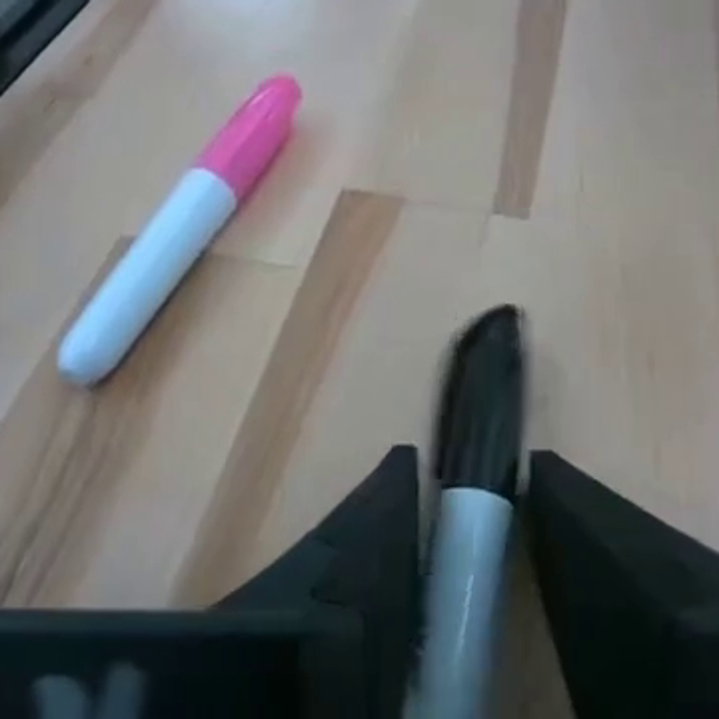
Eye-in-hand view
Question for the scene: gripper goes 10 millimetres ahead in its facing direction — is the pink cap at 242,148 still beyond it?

yes

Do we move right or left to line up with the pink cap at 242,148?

left

